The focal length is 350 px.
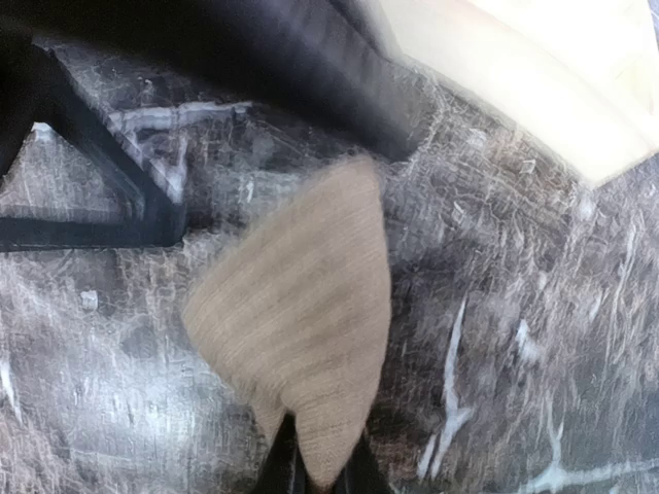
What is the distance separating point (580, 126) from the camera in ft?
0.434

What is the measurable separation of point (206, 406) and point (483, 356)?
0.343ft

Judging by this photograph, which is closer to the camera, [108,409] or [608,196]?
[108,409]

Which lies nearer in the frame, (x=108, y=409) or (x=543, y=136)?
(x=108, y=409)

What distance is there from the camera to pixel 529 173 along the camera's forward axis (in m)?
0.131

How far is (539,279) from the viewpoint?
12.6 cm

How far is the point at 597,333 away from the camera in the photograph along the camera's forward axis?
0.125 meters

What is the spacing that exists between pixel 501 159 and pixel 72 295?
182mm

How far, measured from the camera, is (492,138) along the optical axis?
5.17 inches

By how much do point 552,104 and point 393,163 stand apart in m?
0.091

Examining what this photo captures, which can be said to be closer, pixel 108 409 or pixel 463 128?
pixel 108 409

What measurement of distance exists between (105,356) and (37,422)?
0.179 ft

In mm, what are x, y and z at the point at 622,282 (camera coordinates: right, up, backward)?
(149, -17, -129)

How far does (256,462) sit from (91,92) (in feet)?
0.551

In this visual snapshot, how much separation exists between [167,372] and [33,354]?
66 mm

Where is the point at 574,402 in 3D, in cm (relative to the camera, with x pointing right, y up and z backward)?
(11.6, -7.0, -12.1)

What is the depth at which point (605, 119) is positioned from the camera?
0.121m

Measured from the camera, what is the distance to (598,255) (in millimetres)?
129

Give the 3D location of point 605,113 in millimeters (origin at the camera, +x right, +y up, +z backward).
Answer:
(131, 62, -117)

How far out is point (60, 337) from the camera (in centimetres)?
11.2

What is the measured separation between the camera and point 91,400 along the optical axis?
110mm
